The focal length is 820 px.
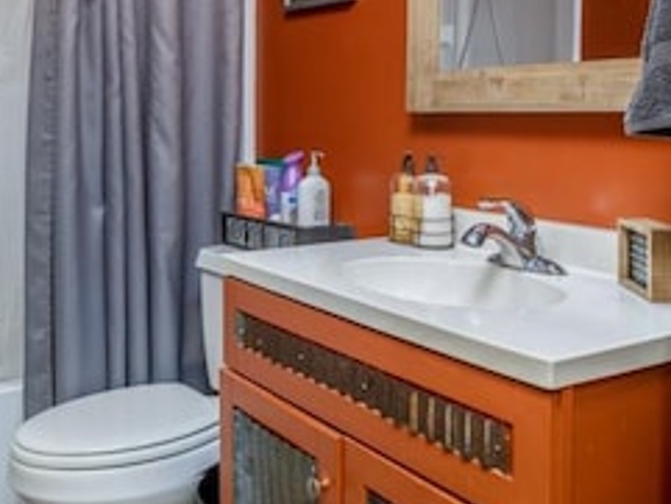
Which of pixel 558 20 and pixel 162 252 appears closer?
pixel 558 20

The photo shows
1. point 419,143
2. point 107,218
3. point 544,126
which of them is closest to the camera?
point 544,126

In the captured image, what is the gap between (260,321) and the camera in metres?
1.41

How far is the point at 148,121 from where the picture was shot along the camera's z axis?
84.7 inches

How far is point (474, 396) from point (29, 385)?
1.48 meters

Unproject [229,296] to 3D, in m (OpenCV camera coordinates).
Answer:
(-0.19, 0.07, 1.51)

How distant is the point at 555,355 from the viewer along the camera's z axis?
3.01 feet

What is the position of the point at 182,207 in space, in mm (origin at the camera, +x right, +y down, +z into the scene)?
(-421, -129, 2219)

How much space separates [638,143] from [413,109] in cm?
52

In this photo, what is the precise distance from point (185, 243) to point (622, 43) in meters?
1.31

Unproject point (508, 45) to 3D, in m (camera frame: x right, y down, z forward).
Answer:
(0.32, -0.39, 1.53)

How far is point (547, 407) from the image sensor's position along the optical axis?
0.92 m

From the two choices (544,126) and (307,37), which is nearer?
(544,126)

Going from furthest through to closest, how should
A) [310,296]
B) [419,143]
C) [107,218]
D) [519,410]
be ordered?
[107,218] → [419,143] → [310,296] → [519,410]

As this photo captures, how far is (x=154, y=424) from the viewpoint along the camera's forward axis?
1877 millimetres

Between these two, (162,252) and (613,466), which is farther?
(162,252)

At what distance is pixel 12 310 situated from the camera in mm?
2362

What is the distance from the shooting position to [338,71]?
197cm

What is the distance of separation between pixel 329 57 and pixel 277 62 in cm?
26

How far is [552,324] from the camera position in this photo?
3.48ft

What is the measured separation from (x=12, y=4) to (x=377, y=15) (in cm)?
140

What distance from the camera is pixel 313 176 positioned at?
1963mm

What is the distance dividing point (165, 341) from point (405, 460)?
4.06ft
